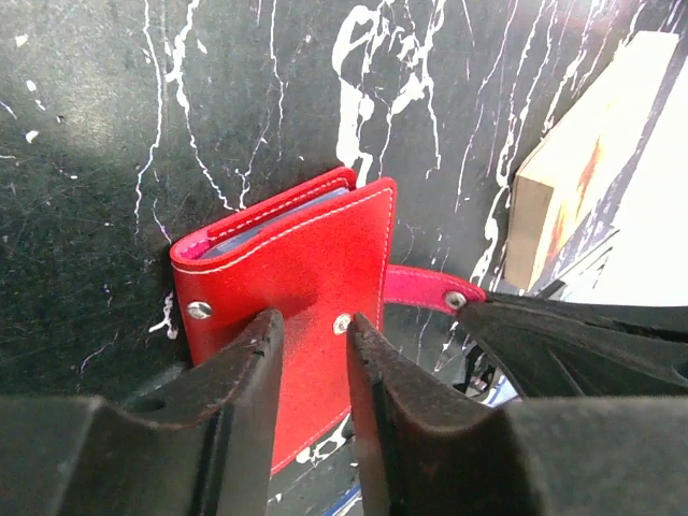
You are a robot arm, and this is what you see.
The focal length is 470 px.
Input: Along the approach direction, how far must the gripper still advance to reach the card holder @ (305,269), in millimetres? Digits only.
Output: 10
